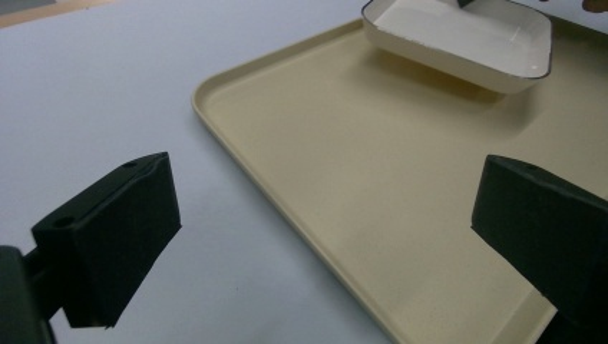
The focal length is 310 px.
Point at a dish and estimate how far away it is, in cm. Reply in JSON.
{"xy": [461, 37], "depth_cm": 31.1}
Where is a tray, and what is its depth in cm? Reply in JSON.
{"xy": [373, 188], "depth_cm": 20.6}
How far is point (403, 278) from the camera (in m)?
0.17
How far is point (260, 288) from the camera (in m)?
0.17
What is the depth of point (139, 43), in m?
0.32
